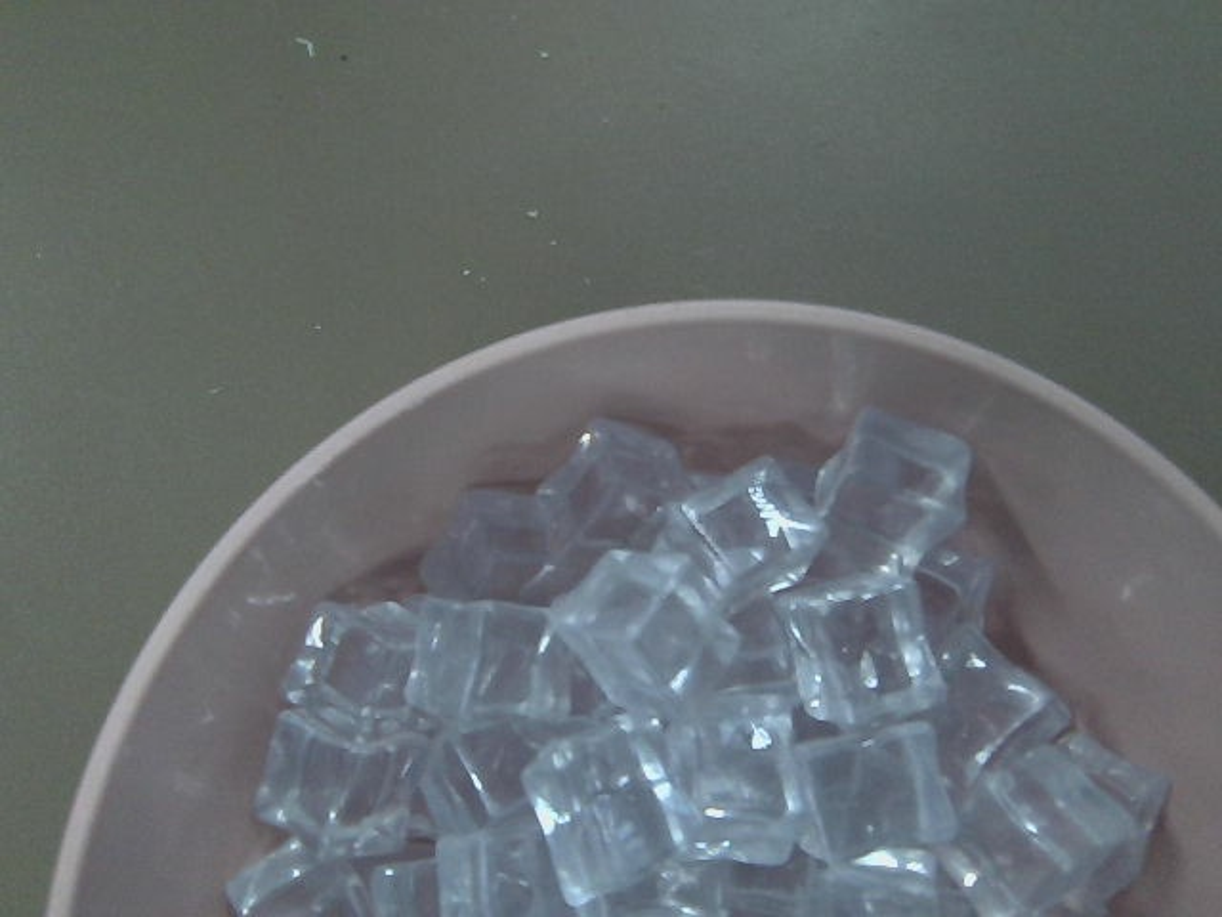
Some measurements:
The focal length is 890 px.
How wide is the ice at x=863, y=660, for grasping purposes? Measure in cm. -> Probably around 2.5 cm.
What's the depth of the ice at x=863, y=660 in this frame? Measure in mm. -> That's 162 mm.
